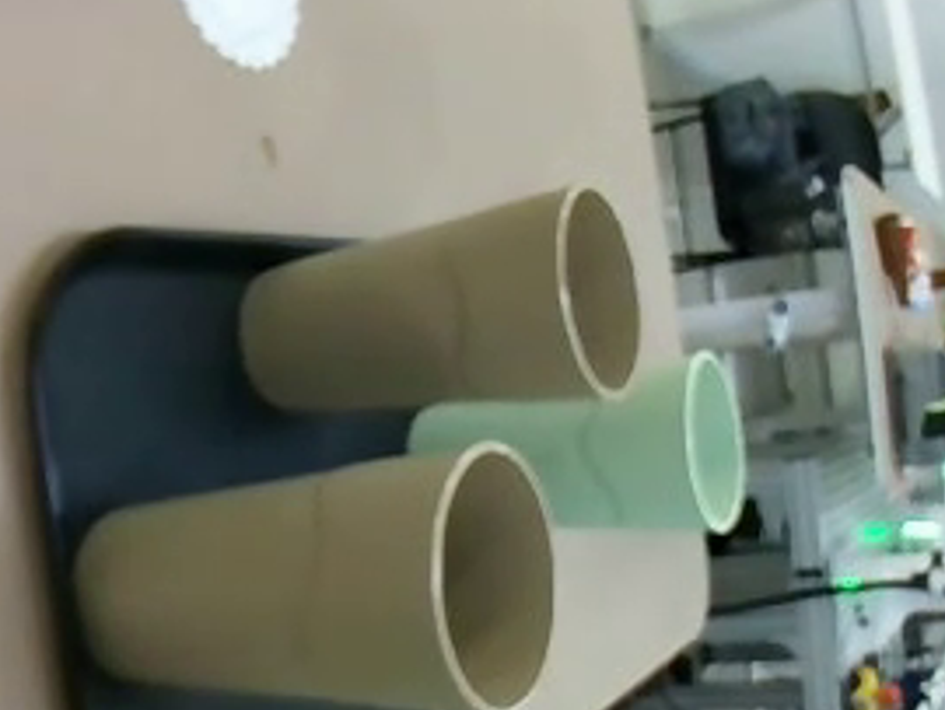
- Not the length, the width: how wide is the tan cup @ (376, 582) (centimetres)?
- 6.9cm
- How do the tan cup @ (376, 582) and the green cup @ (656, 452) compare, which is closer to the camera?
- The tan cup
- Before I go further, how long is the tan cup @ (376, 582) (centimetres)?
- 16.6cm
